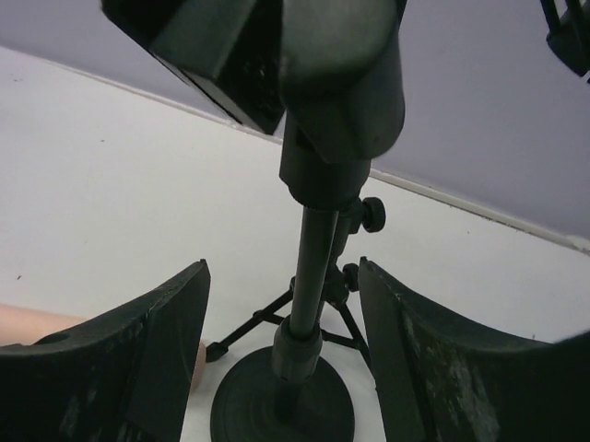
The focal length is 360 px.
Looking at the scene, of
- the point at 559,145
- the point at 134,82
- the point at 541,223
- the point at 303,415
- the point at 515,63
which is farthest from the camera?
the point at 134,82

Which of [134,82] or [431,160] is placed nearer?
[431,160]

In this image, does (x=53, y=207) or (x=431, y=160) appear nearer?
(x=53, y=207)

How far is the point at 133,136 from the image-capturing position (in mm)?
509

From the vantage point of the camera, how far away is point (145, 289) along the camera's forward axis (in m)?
0.345

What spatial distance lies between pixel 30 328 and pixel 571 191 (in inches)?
22.45

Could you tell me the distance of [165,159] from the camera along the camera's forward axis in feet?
1.582

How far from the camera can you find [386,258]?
40.2 centimetres

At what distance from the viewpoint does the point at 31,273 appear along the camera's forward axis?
0.344 metres

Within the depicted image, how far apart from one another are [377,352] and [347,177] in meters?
0.058

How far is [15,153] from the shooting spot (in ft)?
1.513

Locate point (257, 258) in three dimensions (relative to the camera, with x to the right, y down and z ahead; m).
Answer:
(-0.042, 0.037, 0.384)

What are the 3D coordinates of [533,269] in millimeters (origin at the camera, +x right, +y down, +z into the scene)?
(271, 53, 411)

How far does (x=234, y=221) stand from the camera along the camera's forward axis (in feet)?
1.369

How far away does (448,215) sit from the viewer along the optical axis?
1.511ft

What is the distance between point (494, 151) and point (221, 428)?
0.418m

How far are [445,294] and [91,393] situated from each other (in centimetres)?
36.7

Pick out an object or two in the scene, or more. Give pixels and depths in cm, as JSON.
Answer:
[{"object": "black stand", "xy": [312, 239], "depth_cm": 12.2}]
